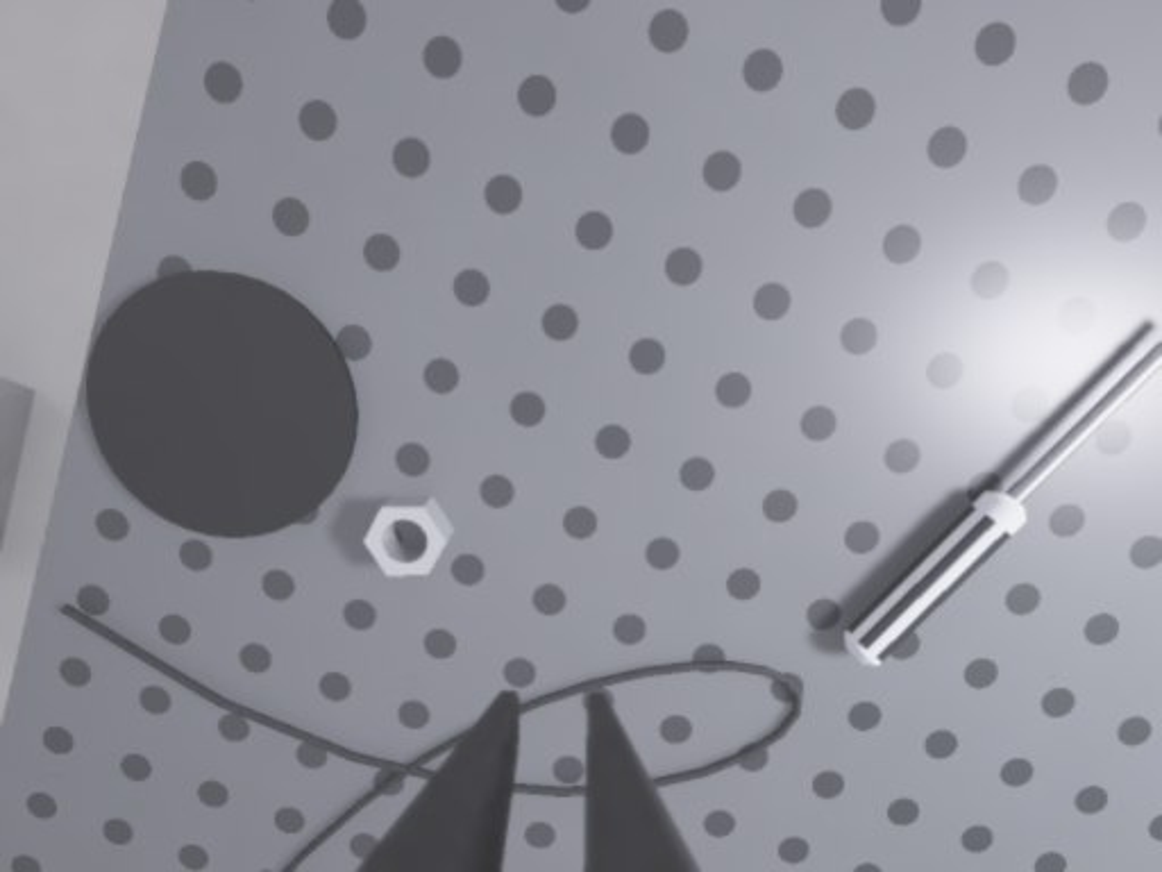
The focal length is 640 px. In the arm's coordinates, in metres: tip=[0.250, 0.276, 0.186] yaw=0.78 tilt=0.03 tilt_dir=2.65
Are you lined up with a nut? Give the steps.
Nut: at (393, 548)
Spot straight below the gripper: (580, 464)
Offset right in the image ≈ -0.068 m
Offset up in the image ≈ -0.032 m
Image right, in the arm's axes = (cos(yaw), sin(yaw)) = (cos(0.78), sin(0.78)) = (0.711, 0.703)
Image up, in the arm's axes = (-sin(yaw), cos(yaw)) = (-0.703, 0.711)
Move = offset right × image right + offset up × image up = -0.068 × (0.711, 0.703) + (-0.032) × (-0.703, 0.711) = (-0.026, -0.071) m
New position = tip + move = (0.250, 0.276) + (-0.026, -0.071) = (0.224, 0.205) m
Length of the move = √((-0.026)² + (-0.071)²) = 0.076 m
Lined up (within 0.02 m)? 0.076 ≥ 0.02, so no
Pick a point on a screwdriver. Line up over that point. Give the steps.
Screwdriver: at (977, 534)
Spot straight below the gripper: (580, 464)
Offset right in the image ≈ 0.139 m
Offset up in the image ≈ -0.018 m
Image right, in the arm's axes = (cos(yaw), sin(yaw)) = (cos(0.78), sin(0.78)) = (0.711, 0.703)
Image up, in the arm's axes = (-sin(yaw), cos(yaw)) = (-0.703, 0.711)
Move = offset right × image right + offset up × image up = 0.139 × (0.711, 0.703) + (-0.018) × (-0.703, 0.711) = (0.111, 0.085) m
New position = tip + move = (0.250, 0.276) + (0.111, 0.085) = (0.361, 0.361) m
Length of the move = √(0.111² + 0.085²) = 0.140 m
Lined up before moving (within 0.02 m)? 0.140 ≥ 0.02, so no
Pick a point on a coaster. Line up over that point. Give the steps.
Coaster: at (221, 403)
Spot straight below the gripper: (580, 464)
Offset right in the image ≈ -0.130 m
Offset up in the image ≈ 0.021 m
Image right, in the arm's axes = (cos(yaw), sin(yaw)) = (cos(0.78), sin(0.78)) = (0.711, 0.703)
Image up, in the arm's axes = (-sin(yaw), cos(yaw)) = (-0.703, 0.711)
Move = offset right × image right + offset up × image up = -0.130 × (0.711, 0.703) + 0.021 × (-0.703, 0.711) = (-0.107, -0.076) m
New position = tip + move = (0.250, 0.276) + (-0.107, -0.076) = (0.143, 0.200) m
Length of the move = √((-0.107)² + (-0.076)²) = 0.131 m
Lined up before moving (within 0.02 m)? 0.131 ≥ 0.02, so no
